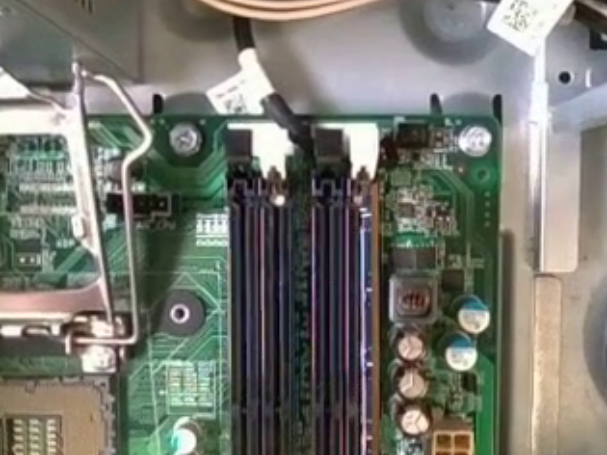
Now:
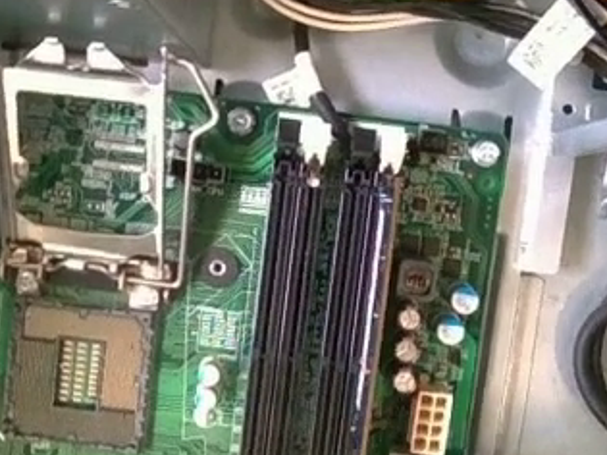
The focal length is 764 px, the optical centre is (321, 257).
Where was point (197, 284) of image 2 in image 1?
[158, 335]
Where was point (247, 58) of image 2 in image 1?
[186, 66]
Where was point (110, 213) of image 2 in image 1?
[48, 265]
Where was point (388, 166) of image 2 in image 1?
[361, 171]
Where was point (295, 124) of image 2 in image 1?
[245, 134]
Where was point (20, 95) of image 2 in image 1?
out of view
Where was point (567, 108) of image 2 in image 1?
[564, 76]
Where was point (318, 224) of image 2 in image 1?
[290, 248]
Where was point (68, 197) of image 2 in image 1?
out of view
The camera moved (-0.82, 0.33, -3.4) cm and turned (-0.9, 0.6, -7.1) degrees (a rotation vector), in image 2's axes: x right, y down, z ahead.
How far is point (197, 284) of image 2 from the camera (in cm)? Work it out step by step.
In image 1: (158, 335)
Lens distortion: small
With the camera's turn undone = (158, 335) rotated by (0.9, -0.6, 7.1) degrees = (142, 302)
Parallax in x = 142 - 197 = -55 px
Pixels from centre = 142 - 321 = -179 px
Depth = (focal length · move right - pixels from centre · move ahead) / parallax = (764 · (-0.82) - (-179) · (-3.4)) / (-55) = (-626.48 - 608.6) / (-55) = -1235.08 / (-55) = 22.5 cm
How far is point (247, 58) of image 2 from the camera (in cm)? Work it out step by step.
In image 1: (186, 66)
Lens distortion: small
With the camera's turn undone = (186, 66) rotated by (0.9, -0.6, 7.1) degrees = (203, 37)
Parallax in x = 203 - 247 = -44 px
Pixels from centre = 203 - 321 = -118 px
Depth = (focal length · move right - pixels from centre · move ahead) / parallax = (764 · (-0.82) - (-118) · (-3.4)) / (-44) = (-626.48 - 401.2) / (-44) = -1027.68 / (-44) = 23.4 cm
